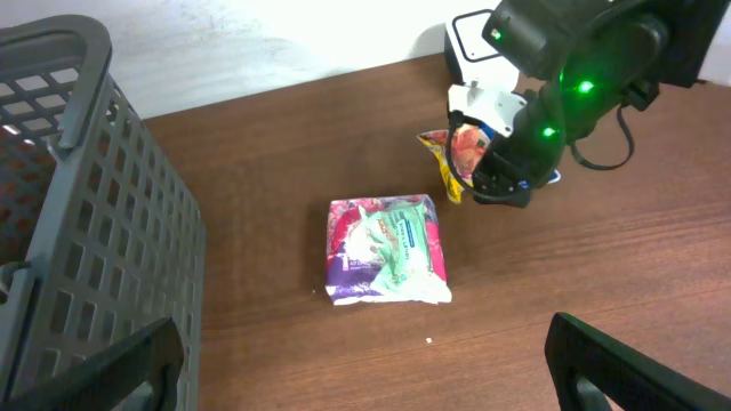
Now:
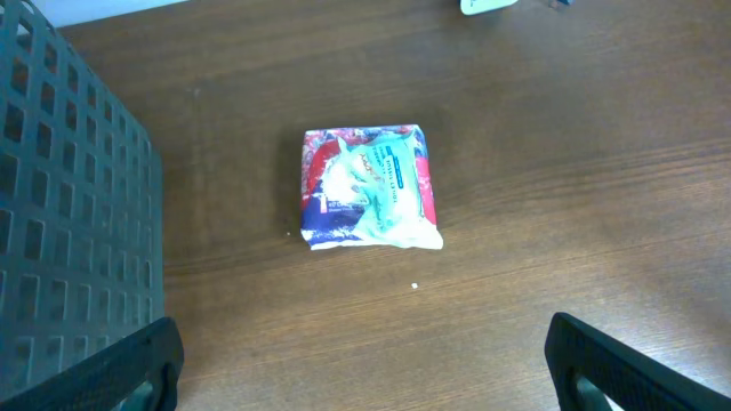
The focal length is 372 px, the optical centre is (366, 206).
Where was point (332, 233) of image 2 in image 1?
[353, 288]
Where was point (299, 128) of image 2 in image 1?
[326, 199]
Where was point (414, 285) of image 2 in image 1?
[428, 340]
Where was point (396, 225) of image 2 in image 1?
[409, 279]
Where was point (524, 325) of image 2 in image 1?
[536, 380]
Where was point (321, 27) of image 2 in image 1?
[346, 117]
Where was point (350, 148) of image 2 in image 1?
[368, 215]
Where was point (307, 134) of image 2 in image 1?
[332, 203]
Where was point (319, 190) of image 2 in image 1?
[341, 250]
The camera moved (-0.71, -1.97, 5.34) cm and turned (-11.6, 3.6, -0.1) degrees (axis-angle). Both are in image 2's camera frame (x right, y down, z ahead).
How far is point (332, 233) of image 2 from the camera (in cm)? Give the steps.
Same point in image 1: (353, 288)
Lens distortion: small
Corrected for the turn = (353, 288) rotated by (11.6, -3.6, 0.1) degrees = (330, 212)
Parallax in y = 212 − 233 = -21 px
Pixels from centre = 212 − 206 = 6 px
Depth = (focal length × move down − pixels from centre × move ahead) / parallax = (372 × (-1.97) − 6 × 5.34) / (-21) = (-732.84 − 32.04) / (-21) = -764.88 / (-21) = 36.4 cm
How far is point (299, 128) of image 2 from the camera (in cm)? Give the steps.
Same point in image 1: (326, 199)
Lens distortion: small
Corrected for the turn = (326, 199) rotated by (11.6, -3.6, 0.1) degrees = (301, 122)
Parallax in y = 122 − 128 = -6 px, too small to triangulate
Estimated depth ≈ 46.4 cm
